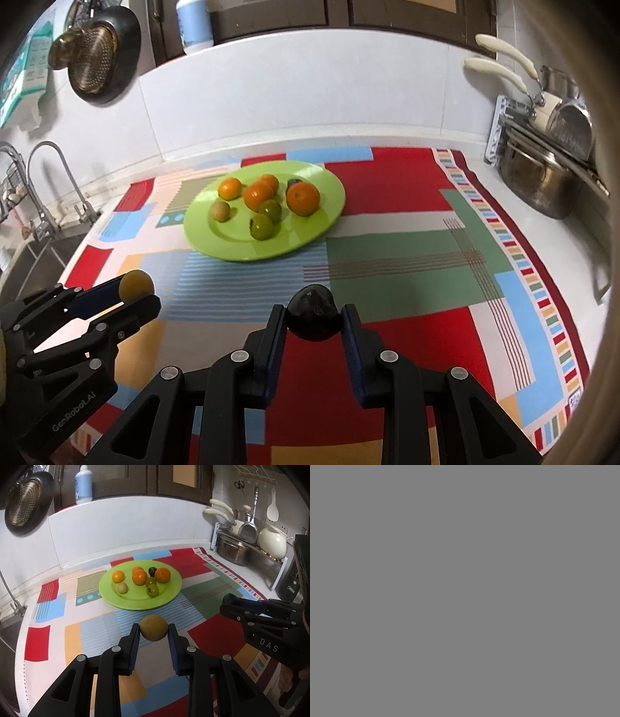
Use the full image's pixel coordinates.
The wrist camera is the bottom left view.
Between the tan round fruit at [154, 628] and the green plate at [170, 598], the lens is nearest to the tan round fruit.
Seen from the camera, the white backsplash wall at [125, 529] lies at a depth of 35.8 cm.
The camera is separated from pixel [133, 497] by 28.8 cm.
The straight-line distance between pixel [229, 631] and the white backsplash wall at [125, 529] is 42.7 cm.
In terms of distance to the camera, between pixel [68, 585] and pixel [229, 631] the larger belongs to pixel [68, 585].
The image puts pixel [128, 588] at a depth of 29.9 cm.
